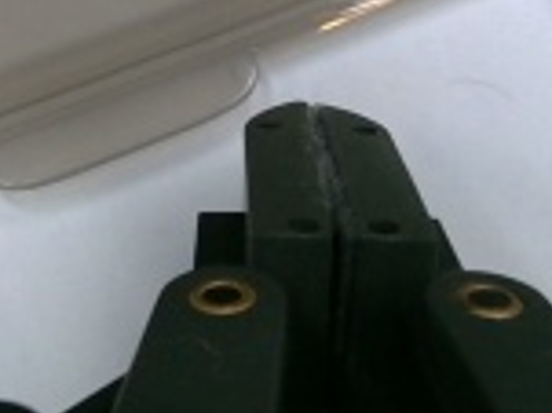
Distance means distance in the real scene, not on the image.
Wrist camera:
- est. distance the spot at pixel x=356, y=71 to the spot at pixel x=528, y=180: 3.1 centimetres
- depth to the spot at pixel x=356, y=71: 12.7 centimetres
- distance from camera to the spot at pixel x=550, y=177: 12.1 centimetres
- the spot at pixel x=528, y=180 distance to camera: 12.0 centimetres
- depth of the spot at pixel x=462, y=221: 11.7 centimetres
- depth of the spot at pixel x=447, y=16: 13.2 centimetres
